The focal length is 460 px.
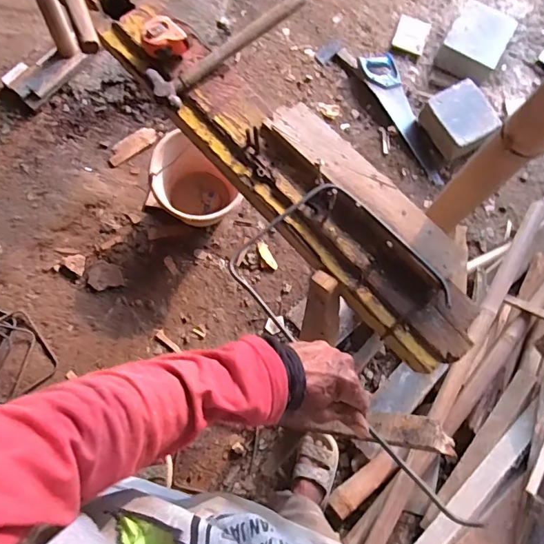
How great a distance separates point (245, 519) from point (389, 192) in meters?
0.44

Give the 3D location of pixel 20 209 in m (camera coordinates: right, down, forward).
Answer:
(-0.840, -0.209, 1.536)

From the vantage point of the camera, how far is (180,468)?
1.30 m

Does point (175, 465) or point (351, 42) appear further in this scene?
point (351, 42)

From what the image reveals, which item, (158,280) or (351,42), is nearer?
(158,280)

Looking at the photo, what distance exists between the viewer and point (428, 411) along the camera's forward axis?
1298 millimetres

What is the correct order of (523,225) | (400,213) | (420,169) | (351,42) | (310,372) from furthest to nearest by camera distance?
(351,42)
(420,169)
(523,225)
(400,213)
(310,372)

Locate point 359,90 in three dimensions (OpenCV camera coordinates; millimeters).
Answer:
(335, -692, 1775)

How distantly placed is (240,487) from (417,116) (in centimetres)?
141.5

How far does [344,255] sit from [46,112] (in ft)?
4.70

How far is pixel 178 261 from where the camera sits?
4.992ft

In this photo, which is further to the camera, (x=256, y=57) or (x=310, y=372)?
(x=256, y=57)

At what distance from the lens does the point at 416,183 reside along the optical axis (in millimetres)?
1657

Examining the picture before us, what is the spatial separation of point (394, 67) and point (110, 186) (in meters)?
1.16

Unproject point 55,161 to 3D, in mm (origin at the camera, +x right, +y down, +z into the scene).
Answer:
(-749, -381, 1597)

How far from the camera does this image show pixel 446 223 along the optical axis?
74.3cm

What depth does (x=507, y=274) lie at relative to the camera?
1395 mm

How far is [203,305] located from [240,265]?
17.9cm

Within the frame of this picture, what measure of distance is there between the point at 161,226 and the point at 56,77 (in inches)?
25.67

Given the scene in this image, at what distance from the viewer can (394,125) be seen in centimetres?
172.6

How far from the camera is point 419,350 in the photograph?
0.60 metres

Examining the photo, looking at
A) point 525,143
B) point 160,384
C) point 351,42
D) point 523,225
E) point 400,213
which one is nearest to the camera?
point 160,384

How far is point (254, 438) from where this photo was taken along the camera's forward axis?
1346 millimetres
